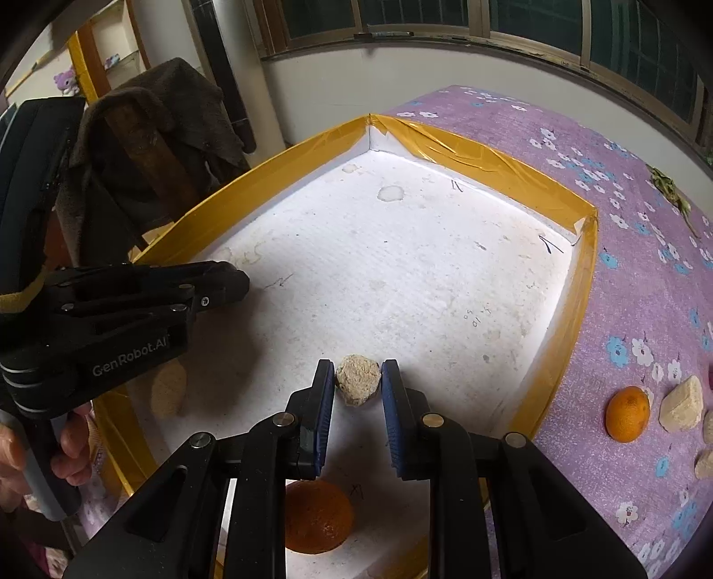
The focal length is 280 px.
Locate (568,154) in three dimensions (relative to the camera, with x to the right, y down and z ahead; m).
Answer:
(0.299, -0.199, 0.254)

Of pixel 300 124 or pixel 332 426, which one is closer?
pixel 332 426

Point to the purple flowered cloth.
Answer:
(624, 276)

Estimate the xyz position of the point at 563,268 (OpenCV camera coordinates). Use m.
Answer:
(0.151, -0.021, 0.156)

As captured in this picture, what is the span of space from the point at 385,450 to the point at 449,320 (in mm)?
77

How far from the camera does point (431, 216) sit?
194mm

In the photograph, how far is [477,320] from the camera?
144mm

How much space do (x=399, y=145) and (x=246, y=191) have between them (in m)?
0.150

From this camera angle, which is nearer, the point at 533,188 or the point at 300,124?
the point at 533,188

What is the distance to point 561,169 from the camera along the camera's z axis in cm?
23.1

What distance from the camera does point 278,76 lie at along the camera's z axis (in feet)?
4.366

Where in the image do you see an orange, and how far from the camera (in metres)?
(319, 517), 0.077 metres

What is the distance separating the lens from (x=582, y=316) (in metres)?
0.093

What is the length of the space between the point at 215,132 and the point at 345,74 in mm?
907

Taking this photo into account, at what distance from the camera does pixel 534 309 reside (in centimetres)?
14.3

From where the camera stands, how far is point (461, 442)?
6.5 centimetres

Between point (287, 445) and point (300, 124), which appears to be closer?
point (287, 445)

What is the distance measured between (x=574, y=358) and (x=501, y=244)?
0.094 m

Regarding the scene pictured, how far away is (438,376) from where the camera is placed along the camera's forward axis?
130 millimetres
